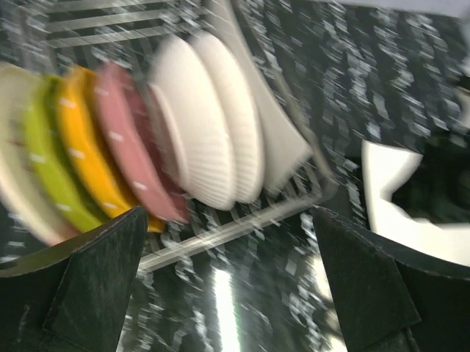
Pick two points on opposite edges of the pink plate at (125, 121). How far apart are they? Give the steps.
Actual size ≈ 16.6 cm
Edge pixels: (102, 67), (167, 219)
Size in the image = √((167 − 102)² + (219 − 67)²) = 165 px
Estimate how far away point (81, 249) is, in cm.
8.8
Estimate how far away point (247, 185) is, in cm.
30.2
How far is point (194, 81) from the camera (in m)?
0.256
